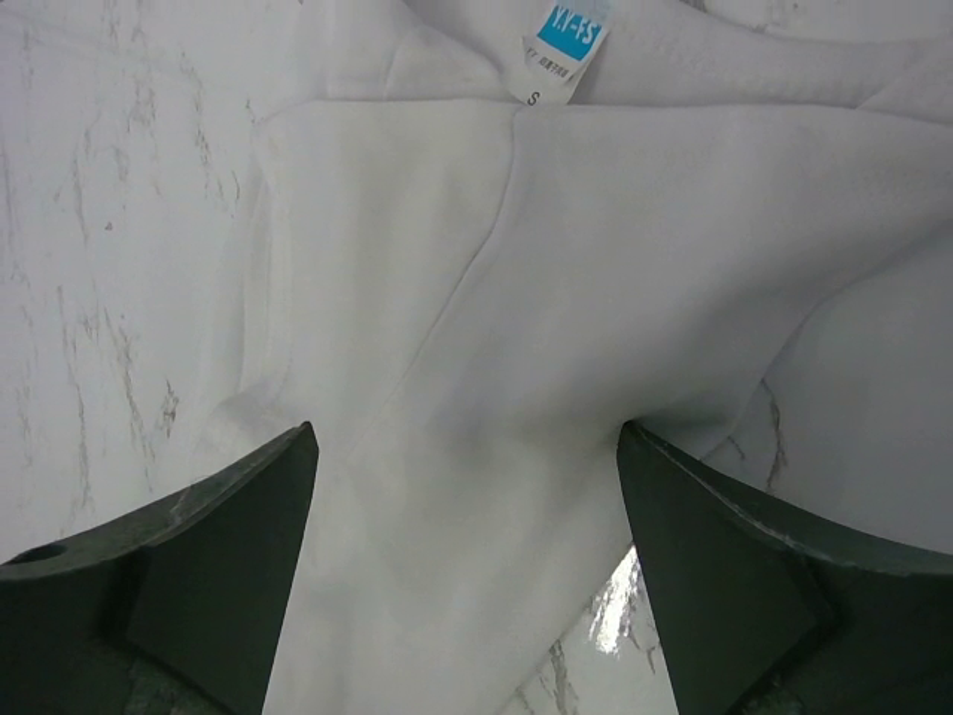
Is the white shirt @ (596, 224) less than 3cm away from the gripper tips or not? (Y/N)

N.

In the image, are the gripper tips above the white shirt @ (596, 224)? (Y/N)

N.

